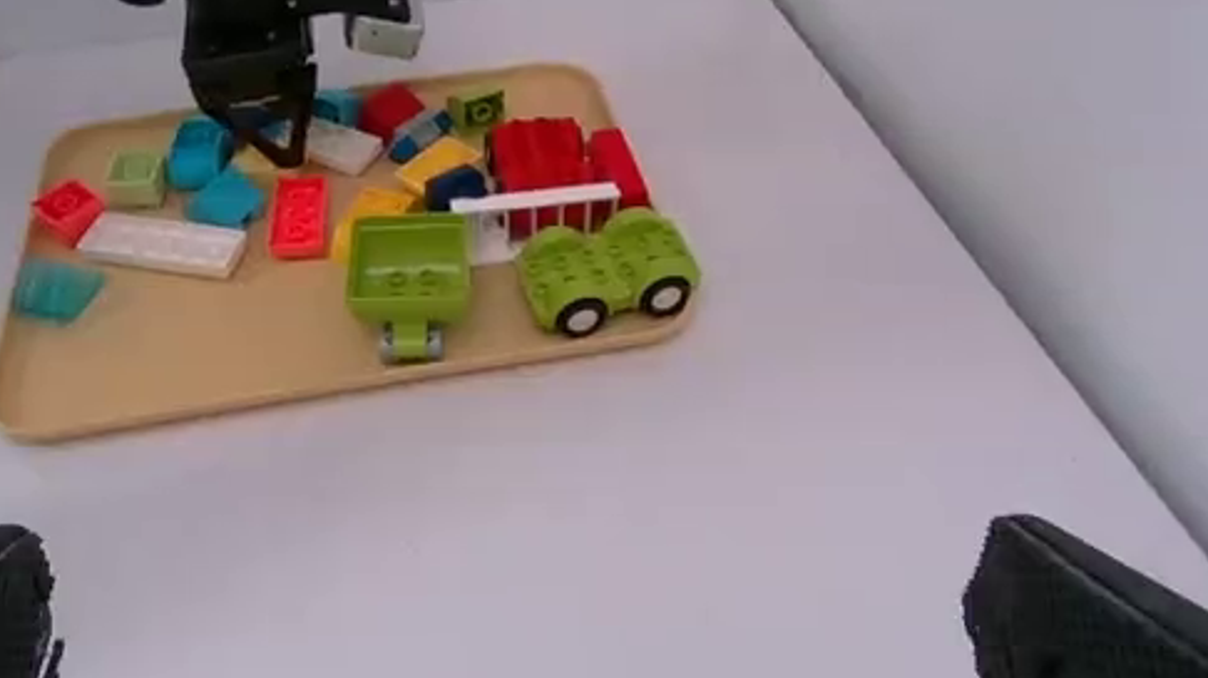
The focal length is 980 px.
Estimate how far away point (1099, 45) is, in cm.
48.7
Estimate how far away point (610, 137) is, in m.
0.610
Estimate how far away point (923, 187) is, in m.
0.661
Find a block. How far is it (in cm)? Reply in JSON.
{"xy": [123, 239], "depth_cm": 57.8}
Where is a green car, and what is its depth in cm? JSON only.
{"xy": [582, 281], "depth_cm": 52.2}
